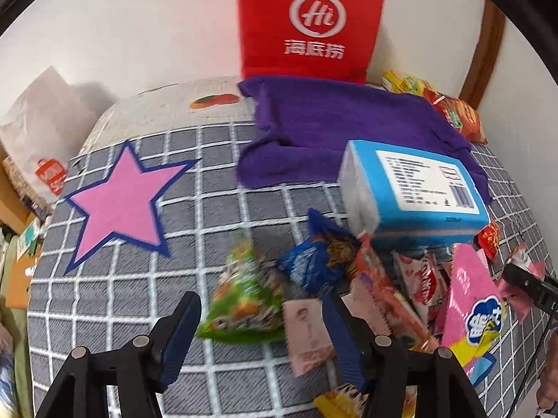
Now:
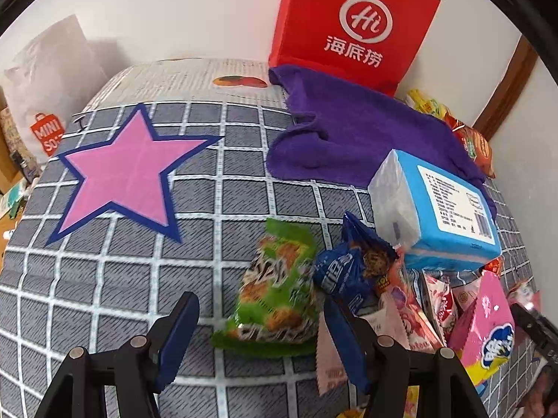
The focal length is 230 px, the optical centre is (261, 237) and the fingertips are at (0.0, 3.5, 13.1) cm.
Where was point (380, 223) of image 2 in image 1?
[350, 213]
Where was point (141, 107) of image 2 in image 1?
[128, 143]
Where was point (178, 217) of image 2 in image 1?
[167, 237]
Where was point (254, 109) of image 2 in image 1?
[226, 127]
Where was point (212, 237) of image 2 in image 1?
[195, 249]
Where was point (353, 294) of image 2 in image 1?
[320, 284]
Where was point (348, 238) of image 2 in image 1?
[311, 232]
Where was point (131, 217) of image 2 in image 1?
[130, 242]
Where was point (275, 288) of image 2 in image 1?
[237, 285]
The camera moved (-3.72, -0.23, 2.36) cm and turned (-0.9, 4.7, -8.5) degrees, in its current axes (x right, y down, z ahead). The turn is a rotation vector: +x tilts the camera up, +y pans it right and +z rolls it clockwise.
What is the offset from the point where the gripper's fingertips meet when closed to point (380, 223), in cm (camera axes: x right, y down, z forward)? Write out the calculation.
Same point in image 1: (350, 213)
Lens distortion: too large to triangulate
Depth ~ 18.3 cm
Right of the camera ~ 10.5 cm
Down from the camera ~ -1.2 cm
Offset = (right, down, depth) - fingertips = (10.5, -1.2, 18.3) - (0.0, 3.5, 13.1) = (10.5, -4.7, 5.2) cm
If I closed now, would that point be between the fingertips? no
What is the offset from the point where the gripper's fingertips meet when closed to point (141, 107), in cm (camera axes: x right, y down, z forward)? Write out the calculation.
Same point in image 1: (128, 143)
Lens distortion: large, but it mostly cancels out here
Without the rotation = (128, 143) rotated by (0.9, -4.7, 8.5) degrees = (117, 113)
Parallax in x = 117 - 141 = -24 px
Pixels from centre = 117 - 261 = -144 px
Depth = (focal length * move right - pixels from centre * move ahead) / parallax = (230 * (-3.72) - (-144) * 2.36) / (-24) = (-855.6 - (-339.84)) / (-24) = -515.76 / (-24) = 21.5 cm
Right of the camera ~ -14.4 cm
Down from the camera ~ -15.7 cm
Offset = (right, down, depth) - fingertips = (-14.4, -15.7, 21.5) - (0.0, 3.5, 13.1) = (-14.4, -19.2, 8.4) cm
If I closed now, would that point be between the fingertips? no
